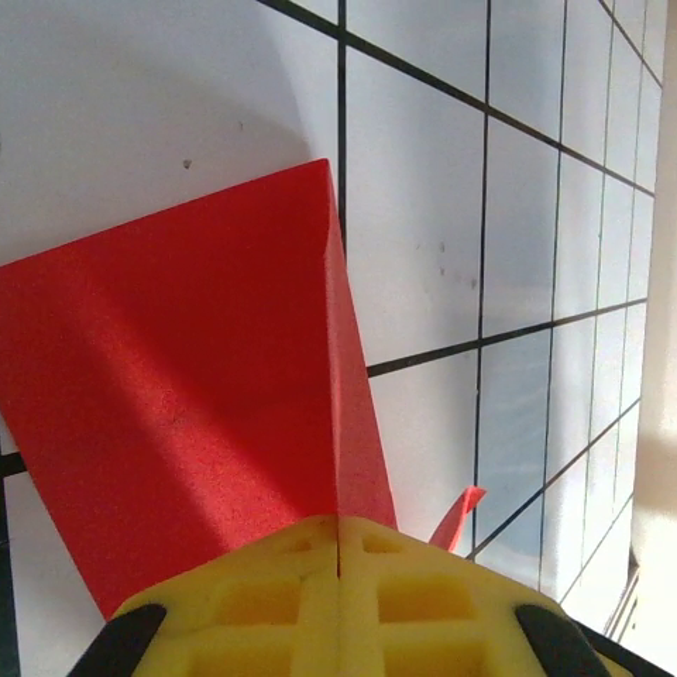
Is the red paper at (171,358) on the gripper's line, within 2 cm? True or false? False.
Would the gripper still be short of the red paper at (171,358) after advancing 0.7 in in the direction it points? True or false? True.
